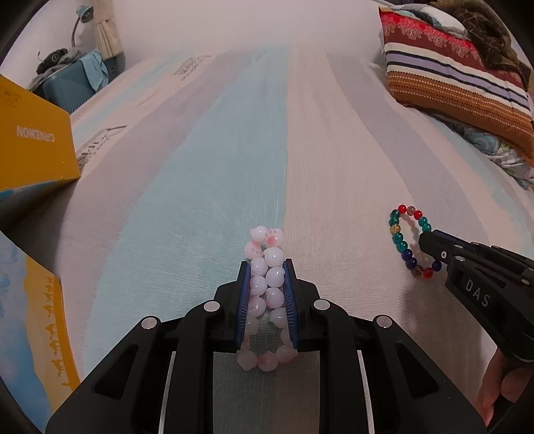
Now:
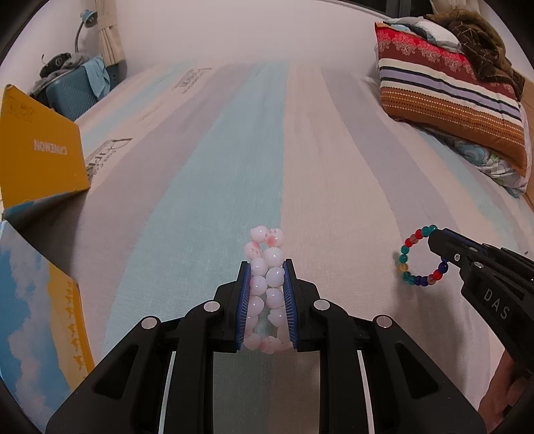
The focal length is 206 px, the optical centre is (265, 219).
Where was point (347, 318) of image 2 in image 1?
on the gripper
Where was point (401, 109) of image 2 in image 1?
[409, 94]
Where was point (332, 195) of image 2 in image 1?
[344, 174]
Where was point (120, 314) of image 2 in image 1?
[102, 311]
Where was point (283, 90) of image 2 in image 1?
[285, 73]
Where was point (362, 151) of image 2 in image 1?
[372, 132]
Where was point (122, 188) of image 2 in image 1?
[112, 173]
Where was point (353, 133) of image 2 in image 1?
[361, 114]
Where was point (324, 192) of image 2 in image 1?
[334, 171]
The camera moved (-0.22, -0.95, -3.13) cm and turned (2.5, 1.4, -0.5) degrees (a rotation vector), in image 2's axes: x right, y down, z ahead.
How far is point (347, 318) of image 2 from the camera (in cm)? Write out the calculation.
In image 1: it moves with the camera, so can't triangulate
Estimated depth ≈ 6.5 cm
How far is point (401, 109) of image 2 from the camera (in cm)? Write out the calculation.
In image 1: (409, 94)
Lens distortion: too large to triangulate
Estimated depth ≈ 48.8 cm
